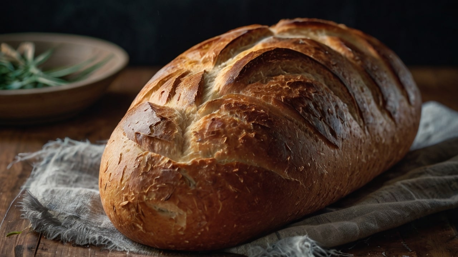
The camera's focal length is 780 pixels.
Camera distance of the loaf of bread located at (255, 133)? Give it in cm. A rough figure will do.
approx. 54 cm

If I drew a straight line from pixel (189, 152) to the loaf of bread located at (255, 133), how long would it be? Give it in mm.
approx. 47 mm

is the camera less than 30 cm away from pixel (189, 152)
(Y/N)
N

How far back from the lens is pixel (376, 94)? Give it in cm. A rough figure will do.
approx. 65 cm

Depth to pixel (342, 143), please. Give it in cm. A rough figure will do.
approx. 59 cm

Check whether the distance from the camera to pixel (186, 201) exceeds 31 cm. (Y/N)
Y

